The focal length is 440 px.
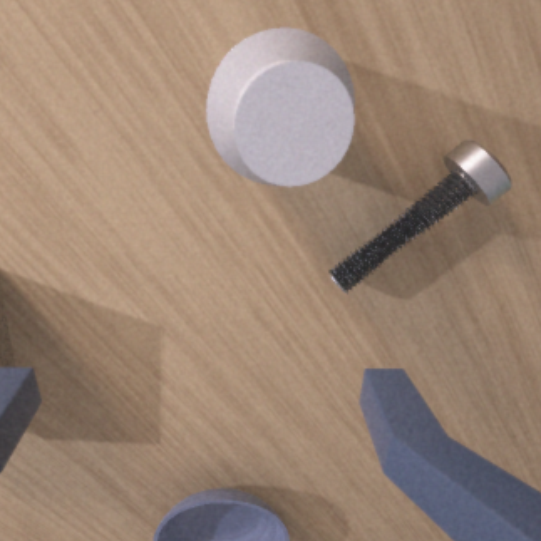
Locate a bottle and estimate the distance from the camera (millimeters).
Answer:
(282, 108), 108 millimeters

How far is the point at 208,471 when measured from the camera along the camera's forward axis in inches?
11.98

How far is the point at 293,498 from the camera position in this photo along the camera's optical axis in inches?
12.76

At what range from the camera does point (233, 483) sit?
0.31 metres

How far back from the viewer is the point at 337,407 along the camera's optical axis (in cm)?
28.7

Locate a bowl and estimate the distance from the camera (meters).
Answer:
(221, 536), 0.331 meters

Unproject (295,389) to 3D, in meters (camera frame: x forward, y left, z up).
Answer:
(0.277, -0.014, -0.076)

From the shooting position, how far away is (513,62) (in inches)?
8.01

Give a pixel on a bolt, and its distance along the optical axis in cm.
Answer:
(463, 181), 20.6 cm

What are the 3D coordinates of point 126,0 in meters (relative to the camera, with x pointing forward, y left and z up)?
(0.176, 0.060, 0.111)

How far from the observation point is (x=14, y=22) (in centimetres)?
17.5

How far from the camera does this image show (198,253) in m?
0.23

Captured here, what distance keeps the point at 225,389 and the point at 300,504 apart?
4.96 inches

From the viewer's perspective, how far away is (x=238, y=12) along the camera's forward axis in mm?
183
